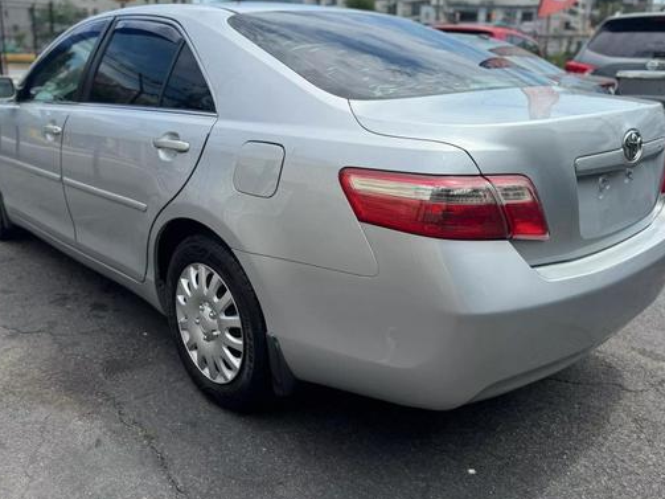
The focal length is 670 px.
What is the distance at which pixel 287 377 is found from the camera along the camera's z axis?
2422 millimetres

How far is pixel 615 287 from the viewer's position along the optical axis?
7.43 feet

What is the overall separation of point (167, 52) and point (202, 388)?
1474 millimetres

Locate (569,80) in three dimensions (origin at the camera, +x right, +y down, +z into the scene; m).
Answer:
(2.07, -1.48, 5.96)

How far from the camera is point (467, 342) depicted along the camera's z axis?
1939 millimetres

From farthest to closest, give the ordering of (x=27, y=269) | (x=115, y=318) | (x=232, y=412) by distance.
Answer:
1. (x=27, y=269)
2. (x=115, y=318)
3. (x=232, y=412)

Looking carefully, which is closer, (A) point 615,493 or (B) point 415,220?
(B) point 415,220

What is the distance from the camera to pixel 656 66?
681cm

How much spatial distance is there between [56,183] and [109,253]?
650 millimetres

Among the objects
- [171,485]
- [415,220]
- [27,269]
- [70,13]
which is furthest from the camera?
[70,13]

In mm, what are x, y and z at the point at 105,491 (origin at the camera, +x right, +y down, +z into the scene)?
(-765, 814, 2240)

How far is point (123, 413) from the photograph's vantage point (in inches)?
106

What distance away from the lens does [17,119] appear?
13.2ft

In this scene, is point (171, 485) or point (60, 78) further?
point (60, 78)

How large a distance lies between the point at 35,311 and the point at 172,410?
4.60ft

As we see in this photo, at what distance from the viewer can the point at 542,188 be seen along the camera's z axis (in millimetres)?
2045

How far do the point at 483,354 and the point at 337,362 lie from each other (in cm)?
48

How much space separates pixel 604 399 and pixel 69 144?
280 centimetres

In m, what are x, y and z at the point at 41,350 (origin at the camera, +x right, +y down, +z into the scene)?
(-1.41, 0.49, 3.22)

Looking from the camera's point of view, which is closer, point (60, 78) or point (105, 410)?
point (105, 410)

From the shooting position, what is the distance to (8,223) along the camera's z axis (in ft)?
15.2

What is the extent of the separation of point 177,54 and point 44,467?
1.74m

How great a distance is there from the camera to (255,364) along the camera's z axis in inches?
97.1
